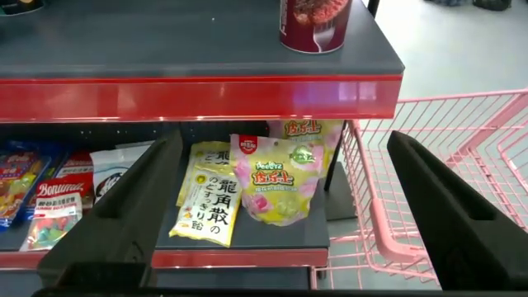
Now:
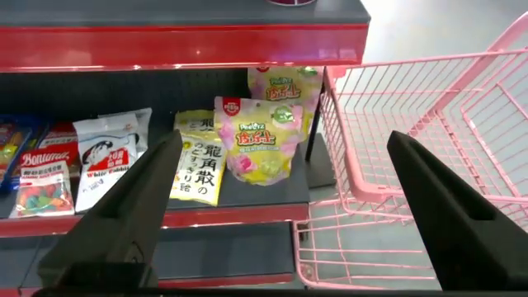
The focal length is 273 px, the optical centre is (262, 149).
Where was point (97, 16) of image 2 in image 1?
[109, 66]
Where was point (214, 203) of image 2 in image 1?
[227, 244]
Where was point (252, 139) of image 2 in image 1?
[268, 179]
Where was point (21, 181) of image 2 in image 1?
[35, 211]
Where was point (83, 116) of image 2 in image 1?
[102, 145]
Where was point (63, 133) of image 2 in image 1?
[81, 162]
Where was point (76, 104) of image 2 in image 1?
[95, 133]
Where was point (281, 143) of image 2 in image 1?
[300, 184]
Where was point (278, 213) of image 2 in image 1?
[295, 257]
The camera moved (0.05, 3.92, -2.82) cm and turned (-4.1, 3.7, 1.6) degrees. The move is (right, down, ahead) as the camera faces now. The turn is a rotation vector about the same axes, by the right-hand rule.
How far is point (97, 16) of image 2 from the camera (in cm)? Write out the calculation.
Match in image 1: (109, 66)
Lens distortion: small
Without the rotation = (109, 66) rotated by (4.1, -3.7, -1.6) degrees = (78, 45)
Disparity in y = 45 - 16 = 29 px
Pixels from centre = 45 - 149 = -104 px
Depth = (focal length · move down - pixels from centre · move ahead) / disparity = (273 · 3.92 - (-104) · (-2.82)) / 29 = (1070.16 - 293.28) / 29 = 776.88 / 29 = 26.8 cm
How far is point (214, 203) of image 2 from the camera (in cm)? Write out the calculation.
Match in image 1: (227, 244)
Lens distortion: small
Without the rotation = (227, 244) rotated by (4.1, -3.7, -1.6) degrees = (212, 225)
Disparity in y = 225 - 203 = 22 px
Pixels from centre = 225 - 149 = 76 px
Depth = (focal length · move down - pixels from centre · move ahead) / disparity = (273 · 3.92 - 76 · (-2.82)) / 22 = (1070.16 - (-214.32)) / 22 = 1284.48 / 22 = 58.4 cm
